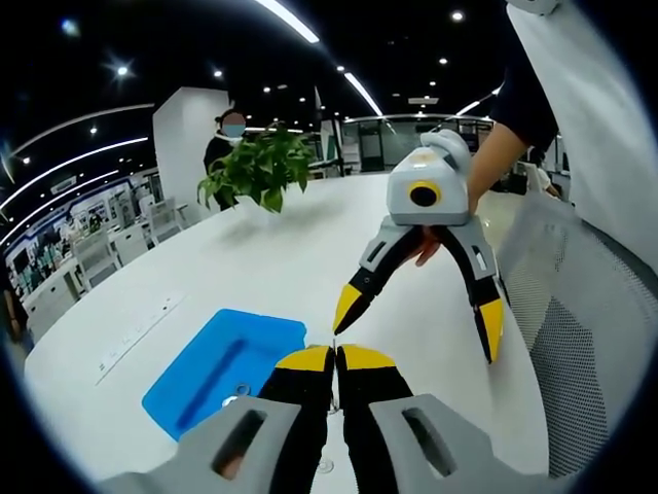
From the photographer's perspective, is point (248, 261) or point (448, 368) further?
point (248, 261)

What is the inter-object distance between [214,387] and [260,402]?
0.665 ft

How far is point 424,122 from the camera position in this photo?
4843mm

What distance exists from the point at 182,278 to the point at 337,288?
0.40m

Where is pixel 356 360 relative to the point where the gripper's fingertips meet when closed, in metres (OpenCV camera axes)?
(0.007, -0.007, -0.026)

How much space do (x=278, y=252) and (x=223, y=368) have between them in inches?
13.12

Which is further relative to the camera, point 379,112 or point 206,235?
point 379,112

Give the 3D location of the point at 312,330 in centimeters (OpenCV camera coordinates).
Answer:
(-2.8, 10.8, 26.8)

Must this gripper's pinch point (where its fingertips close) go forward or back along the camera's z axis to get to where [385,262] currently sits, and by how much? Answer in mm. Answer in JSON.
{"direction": "forward", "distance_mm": 94}

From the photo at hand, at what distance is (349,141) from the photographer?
5484mm

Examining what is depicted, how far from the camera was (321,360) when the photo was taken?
91mm

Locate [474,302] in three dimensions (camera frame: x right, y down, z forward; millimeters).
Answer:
(113, 44, 144)

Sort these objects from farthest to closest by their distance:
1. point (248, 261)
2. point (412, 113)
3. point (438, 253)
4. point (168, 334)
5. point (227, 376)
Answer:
point (412, 113)
point (248, 261)
point (438, 253)
point (168, 334)
point (227, 376)

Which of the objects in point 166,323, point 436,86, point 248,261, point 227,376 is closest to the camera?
point 227,376

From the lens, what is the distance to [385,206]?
77.9cm

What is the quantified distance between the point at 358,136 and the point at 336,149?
411.1 cm

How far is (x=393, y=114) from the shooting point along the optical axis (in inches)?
198.99

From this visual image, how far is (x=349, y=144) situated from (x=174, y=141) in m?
4.45

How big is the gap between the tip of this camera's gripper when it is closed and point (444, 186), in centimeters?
14.3

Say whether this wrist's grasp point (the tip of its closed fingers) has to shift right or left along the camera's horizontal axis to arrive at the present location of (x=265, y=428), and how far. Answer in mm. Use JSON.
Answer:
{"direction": "left", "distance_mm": 22}

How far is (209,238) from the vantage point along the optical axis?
72.0cm

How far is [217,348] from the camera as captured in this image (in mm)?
218

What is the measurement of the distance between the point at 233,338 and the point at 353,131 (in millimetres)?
6121

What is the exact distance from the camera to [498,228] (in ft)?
7.71

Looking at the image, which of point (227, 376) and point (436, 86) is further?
point (436, 86)

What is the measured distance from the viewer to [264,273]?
16.84 inches

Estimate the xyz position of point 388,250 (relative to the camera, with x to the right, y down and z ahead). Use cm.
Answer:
(5.3, 0.3, 20.9)
